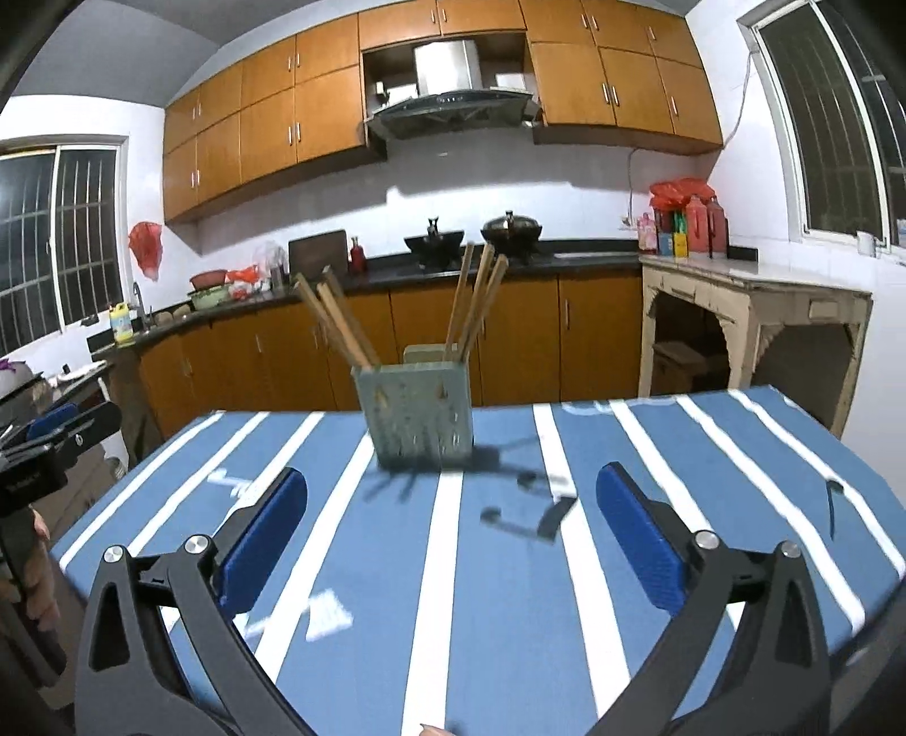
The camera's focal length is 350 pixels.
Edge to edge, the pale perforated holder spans 12.8 centimeters.
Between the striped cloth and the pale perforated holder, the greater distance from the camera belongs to the pale perforated holder.
